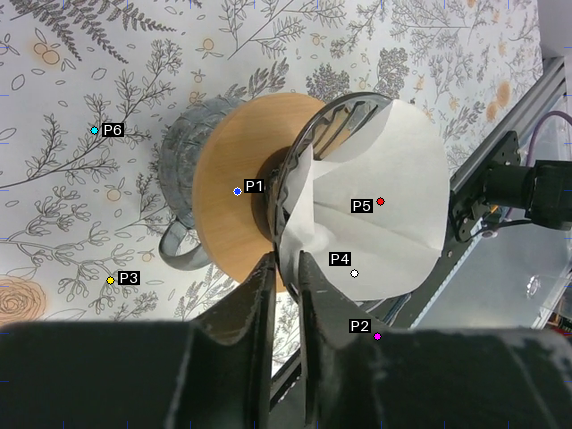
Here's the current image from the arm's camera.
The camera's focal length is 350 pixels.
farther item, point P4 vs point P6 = point P6
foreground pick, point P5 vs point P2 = point P2
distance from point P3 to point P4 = 19.4 cm
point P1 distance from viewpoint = 19.1 cm
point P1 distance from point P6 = 12.3 cm
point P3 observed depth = 26.2 cm
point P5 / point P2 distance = 14.1 cm
